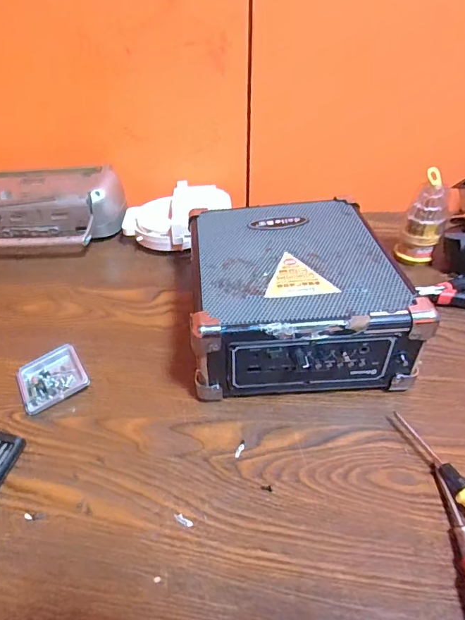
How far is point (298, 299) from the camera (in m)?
0.43
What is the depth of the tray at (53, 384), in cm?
46.9
